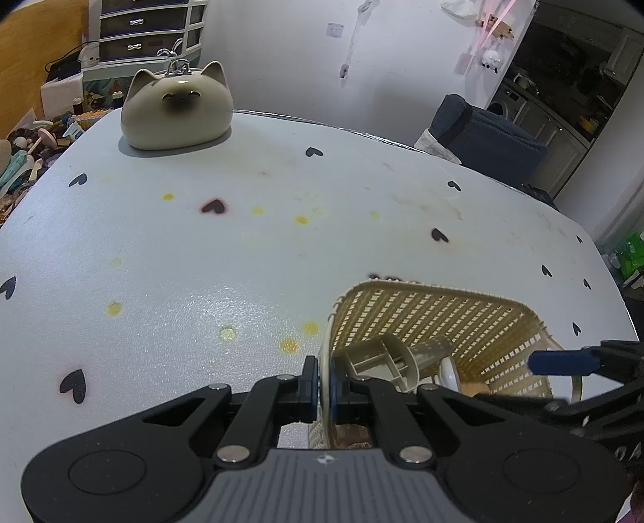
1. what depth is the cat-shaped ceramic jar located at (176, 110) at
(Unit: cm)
35.2 cm
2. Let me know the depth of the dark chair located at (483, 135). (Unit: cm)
71.0 cm
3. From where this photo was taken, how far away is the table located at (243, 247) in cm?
30.8 cm
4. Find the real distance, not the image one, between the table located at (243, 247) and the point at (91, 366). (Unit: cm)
18.8 cm
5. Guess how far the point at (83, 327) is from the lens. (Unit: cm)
20.8 cm
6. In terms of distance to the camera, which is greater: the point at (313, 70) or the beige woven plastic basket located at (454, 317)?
the point at (313, 70)
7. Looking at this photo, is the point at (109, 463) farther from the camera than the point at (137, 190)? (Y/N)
N
